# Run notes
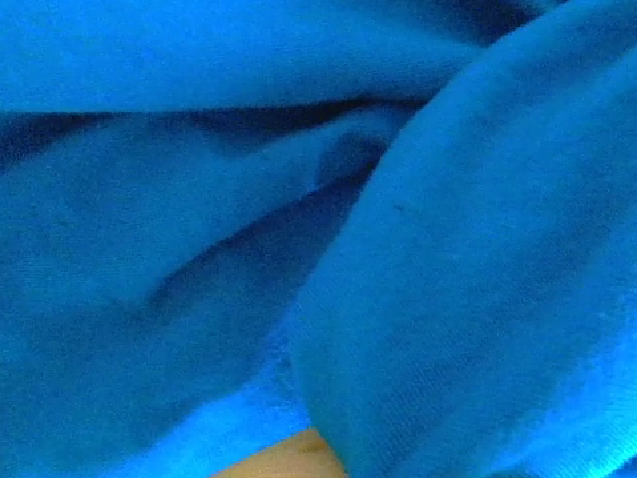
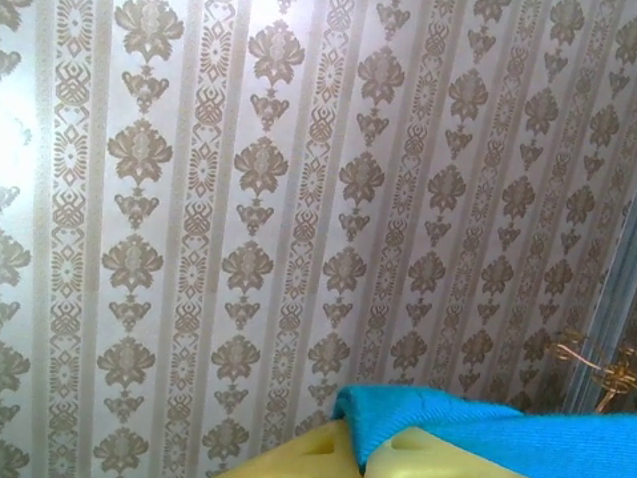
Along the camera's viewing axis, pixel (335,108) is 0.668 m out.
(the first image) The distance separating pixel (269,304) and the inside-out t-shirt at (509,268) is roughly 0.059 m.
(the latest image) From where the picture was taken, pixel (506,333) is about 0.895 m away.
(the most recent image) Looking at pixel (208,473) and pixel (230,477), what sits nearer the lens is pixel (230,477).
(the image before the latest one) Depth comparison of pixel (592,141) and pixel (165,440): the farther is pixel (165,440).
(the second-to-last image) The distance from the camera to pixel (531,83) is 0.098 m.
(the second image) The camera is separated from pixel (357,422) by 0.084 m.
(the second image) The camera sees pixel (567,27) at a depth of 0.748 m.
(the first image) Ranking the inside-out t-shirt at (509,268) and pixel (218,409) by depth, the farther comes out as pixel (218,409).
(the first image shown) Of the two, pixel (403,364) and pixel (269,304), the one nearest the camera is pixel (403,364).
